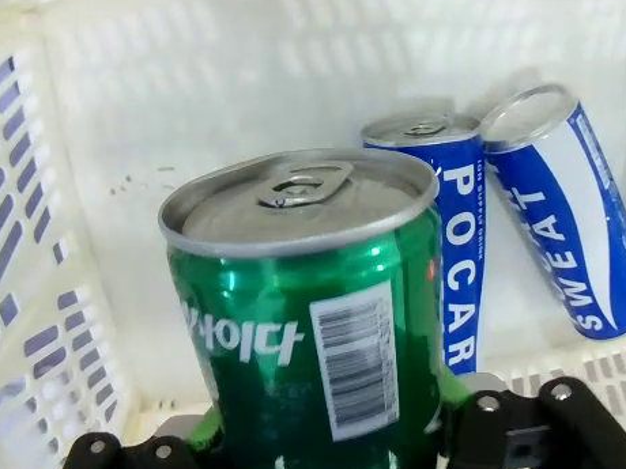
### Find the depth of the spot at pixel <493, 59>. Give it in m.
0.214

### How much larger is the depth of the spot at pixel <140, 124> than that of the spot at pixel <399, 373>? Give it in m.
0.125

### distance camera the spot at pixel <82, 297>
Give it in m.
0.231

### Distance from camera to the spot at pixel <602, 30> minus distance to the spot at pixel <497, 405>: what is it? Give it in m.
0.106

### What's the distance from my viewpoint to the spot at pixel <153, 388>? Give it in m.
0.278

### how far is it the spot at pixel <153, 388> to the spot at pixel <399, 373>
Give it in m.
0.226

